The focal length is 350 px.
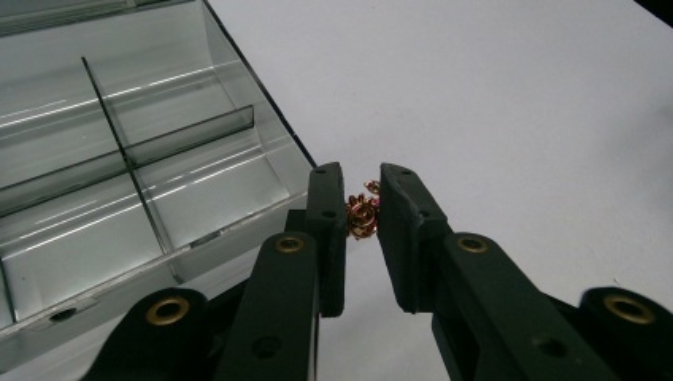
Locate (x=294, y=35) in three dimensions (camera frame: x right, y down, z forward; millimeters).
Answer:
(-28, -103, 228)

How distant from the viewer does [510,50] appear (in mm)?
263

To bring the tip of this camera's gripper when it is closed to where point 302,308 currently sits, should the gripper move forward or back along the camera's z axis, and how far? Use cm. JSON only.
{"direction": "back", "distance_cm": 5.7}

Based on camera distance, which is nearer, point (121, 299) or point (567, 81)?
point (121, 299)

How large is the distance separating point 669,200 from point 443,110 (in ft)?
0.50

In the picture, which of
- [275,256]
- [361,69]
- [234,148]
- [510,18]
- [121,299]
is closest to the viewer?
[275,256]

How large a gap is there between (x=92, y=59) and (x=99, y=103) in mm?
25

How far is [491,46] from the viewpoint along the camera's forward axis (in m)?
0.26

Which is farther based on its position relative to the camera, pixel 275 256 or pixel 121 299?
pixel 121 299

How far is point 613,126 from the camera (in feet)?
0.80

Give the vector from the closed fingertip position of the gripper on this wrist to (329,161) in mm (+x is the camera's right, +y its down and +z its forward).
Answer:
(-14, -23, 73)

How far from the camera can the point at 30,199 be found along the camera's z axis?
0.15 m

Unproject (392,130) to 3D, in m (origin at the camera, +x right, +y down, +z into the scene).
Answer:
(0.033, -0.035, 0.204)

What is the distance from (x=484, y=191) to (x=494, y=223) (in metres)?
0.02

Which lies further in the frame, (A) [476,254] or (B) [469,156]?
(B) [469,156]

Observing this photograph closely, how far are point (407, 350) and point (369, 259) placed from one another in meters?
0.04

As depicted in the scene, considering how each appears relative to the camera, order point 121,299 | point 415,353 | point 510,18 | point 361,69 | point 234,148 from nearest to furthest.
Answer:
point 121,299 < point 415,353 < point 234,148 < point 361,69 < point 510,18

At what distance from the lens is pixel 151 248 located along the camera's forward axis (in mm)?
149

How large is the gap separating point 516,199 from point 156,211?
18.9 centimetres

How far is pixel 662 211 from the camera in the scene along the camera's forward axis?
21.1 centimetres

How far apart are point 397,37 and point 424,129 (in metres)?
0.08

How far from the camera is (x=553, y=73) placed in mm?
259

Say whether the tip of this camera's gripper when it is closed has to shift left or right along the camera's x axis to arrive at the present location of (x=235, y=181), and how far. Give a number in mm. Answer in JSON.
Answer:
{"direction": "left", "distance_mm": 60}

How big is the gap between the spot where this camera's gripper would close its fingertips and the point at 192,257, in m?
0.06

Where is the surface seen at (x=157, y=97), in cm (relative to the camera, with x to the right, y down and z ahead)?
(-9.7, -5.1, 18.6)

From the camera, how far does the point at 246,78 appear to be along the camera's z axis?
154 millimetres

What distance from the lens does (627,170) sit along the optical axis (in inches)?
8.79
